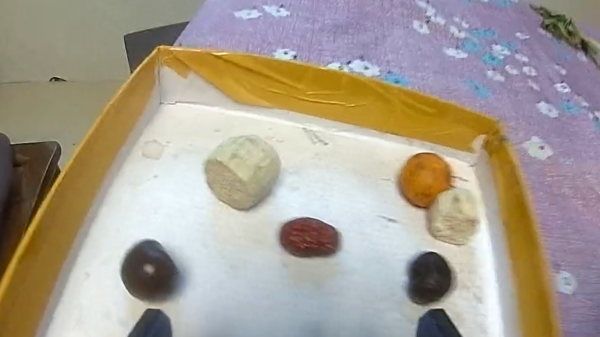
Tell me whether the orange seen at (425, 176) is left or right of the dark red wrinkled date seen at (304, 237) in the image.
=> right
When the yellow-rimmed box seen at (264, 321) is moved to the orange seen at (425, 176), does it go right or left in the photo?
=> right
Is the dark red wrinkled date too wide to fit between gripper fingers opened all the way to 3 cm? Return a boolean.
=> false
